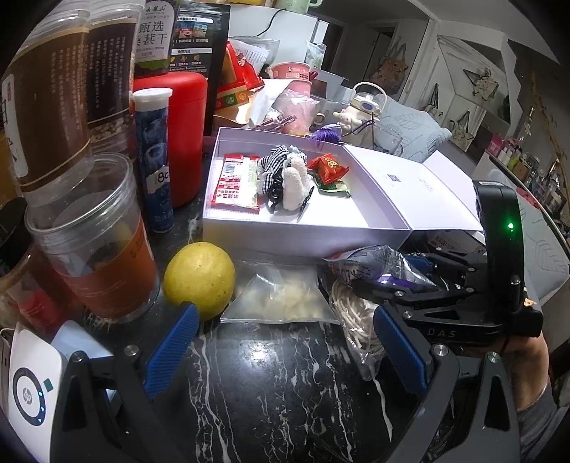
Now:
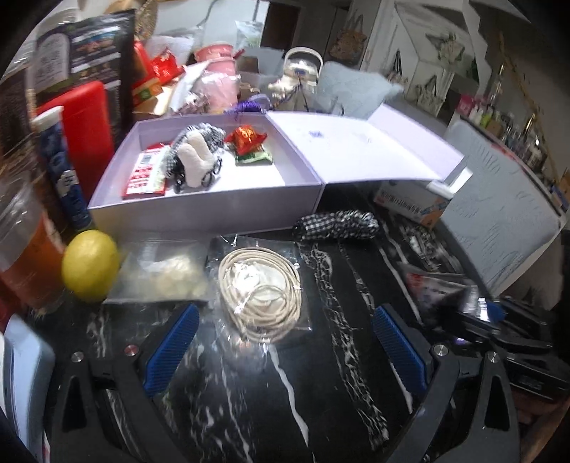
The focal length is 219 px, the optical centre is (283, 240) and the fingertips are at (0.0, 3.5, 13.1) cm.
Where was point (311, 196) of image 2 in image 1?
[397, 240]
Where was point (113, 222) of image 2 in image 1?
[226, 236]
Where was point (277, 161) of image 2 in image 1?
[355, 195]
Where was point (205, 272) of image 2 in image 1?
[321, 298]
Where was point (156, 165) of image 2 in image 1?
[243, 177]
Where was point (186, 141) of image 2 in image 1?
[288, 163]
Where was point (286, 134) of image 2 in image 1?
[370, 173]
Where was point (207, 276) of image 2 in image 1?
[323, 302]
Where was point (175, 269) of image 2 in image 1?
[293, 292]
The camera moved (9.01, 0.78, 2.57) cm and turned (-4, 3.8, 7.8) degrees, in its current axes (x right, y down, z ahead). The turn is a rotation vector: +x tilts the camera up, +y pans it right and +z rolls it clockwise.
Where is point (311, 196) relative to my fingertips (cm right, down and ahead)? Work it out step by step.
In image 1: (397, 240)
Lens distortion: too large to triangulate
Depth: about 21.1 cm
Right of the camera = (x - centre x) * depth / focal length = (311 - 283) * 21.1 / 219 = 2.7 cm
Down from the camera = (y - centre y) * depth / focal length = (196 - 240) * 21.1 / 219 = -4.2 cm
From the fingertips = (right, down, depth) - fingertips = (2.7, -4.2, 21.1) - (0.0, 3.5, 13.1) = (2.7, -7.7, 8.0) cm
Between the fingers? no
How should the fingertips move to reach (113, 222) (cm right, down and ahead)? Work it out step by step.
In image 1: (226, 236)
Lens distortion: too large to triangulate
Depth: about 14.7 cm
Right of the camera: about -14.8 cm
Down from the camera: about -1.6 cm
From the fingertips = (right, down, depth) - fingertips = (-14.8, -1.6, 14.7) - (0.0, 3.5, 13.1) = (-14.8, -5.1, 1.6) cm
Between the fingers? no
